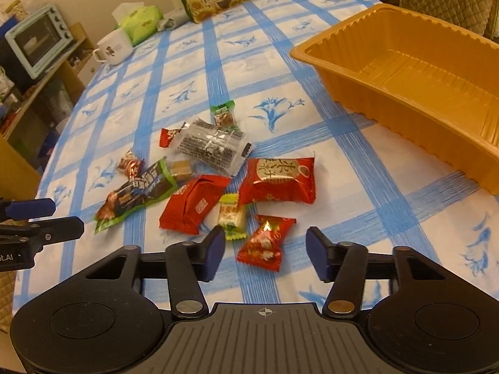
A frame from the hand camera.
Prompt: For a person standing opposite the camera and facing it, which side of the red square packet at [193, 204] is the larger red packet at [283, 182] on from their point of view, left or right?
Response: Left.

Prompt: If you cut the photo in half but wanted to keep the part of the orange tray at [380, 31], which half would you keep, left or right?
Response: Right.

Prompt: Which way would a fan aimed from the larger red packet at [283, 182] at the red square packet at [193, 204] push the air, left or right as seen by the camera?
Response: Left.

